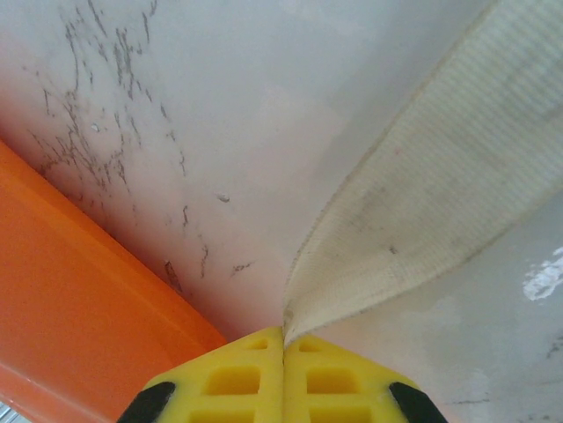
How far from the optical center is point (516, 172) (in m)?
0.052

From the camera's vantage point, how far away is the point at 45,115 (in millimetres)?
100

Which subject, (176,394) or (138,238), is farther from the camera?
(138,238)

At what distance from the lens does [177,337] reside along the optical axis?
4.32 inches

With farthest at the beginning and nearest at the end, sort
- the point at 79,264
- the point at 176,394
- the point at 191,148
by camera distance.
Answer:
the point at 79,264 > the point at 191,148 > the point at 176,394

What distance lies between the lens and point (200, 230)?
9.8 cm

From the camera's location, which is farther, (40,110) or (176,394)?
(40,110)

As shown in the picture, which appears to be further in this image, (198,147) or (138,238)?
(138,238)

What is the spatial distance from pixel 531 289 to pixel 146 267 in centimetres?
10.7

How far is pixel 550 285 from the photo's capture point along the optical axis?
61mm

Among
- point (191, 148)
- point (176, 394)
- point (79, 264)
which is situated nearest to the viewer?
point (176, 394)

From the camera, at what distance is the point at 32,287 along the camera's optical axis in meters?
0.100

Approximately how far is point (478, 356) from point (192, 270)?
83mm

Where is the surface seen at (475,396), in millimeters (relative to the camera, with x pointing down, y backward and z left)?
(46, -87, -49)

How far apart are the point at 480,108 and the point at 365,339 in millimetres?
66

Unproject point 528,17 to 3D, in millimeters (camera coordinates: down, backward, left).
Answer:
(-25, -43, -31)

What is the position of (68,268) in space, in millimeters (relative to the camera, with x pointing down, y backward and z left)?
(16, -102, 64)

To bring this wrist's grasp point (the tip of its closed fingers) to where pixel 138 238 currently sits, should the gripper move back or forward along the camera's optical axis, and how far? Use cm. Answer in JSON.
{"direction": "forward", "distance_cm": 2.4}

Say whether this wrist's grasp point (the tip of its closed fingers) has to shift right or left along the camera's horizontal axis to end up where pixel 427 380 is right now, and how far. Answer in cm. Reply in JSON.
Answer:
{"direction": "right", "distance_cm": 3.8}

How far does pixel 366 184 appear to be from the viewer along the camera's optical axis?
0.065m

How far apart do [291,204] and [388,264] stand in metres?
0.024

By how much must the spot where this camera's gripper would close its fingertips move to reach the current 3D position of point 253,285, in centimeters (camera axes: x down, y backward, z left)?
(-1.5, -0.9, 0.9)

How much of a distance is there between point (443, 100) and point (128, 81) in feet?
0.217

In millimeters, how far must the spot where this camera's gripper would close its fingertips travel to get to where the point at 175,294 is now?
45

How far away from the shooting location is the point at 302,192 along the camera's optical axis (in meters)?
0.074

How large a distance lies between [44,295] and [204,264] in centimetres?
4.7

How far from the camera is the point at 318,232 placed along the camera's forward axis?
77 millimetres
